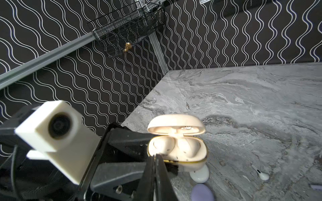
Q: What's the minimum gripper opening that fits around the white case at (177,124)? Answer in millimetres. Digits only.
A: 49
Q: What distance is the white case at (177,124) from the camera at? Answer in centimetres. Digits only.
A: 9.6
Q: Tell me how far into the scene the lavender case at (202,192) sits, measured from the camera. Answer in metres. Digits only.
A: 0.252
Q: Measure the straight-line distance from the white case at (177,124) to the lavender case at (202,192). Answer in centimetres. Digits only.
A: 25.3
